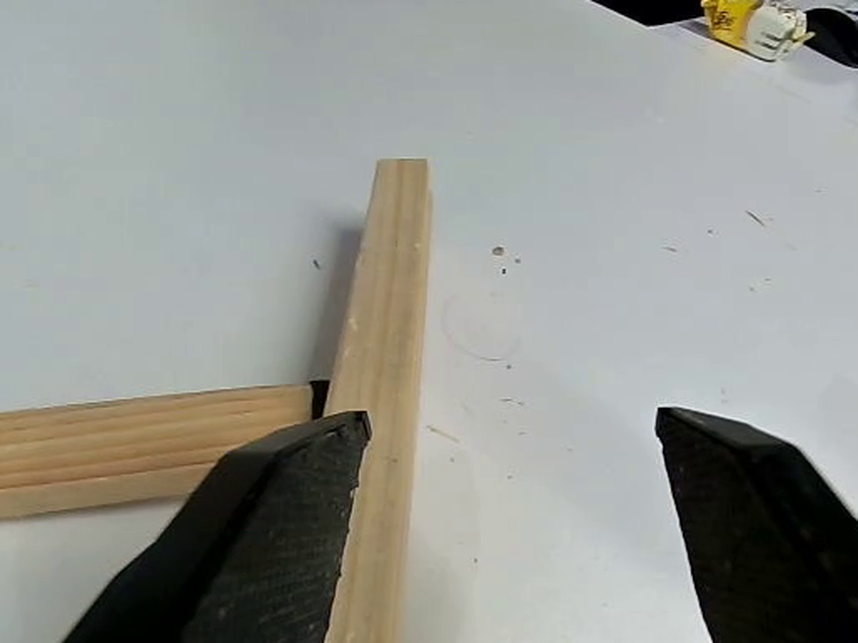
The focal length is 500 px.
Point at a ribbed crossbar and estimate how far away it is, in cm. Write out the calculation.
Pixel: (116, 441)
Edge pixels: (123, 399), (135, 504)
Span in the image = √((135 − 123)² + (504 − 399)²) = 106 px
Real span ≈ 2.8 cm
Depth = focal length × real span / span in the image = 500 × 2.8 / 106 = 13.2 cm
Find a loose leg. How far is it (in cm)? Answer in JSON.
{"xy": [383, 339], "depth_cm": 15.0}
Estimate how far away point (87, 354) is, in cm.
15.7
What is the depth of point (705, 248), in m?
0.262
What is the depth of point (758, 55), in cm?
50.2
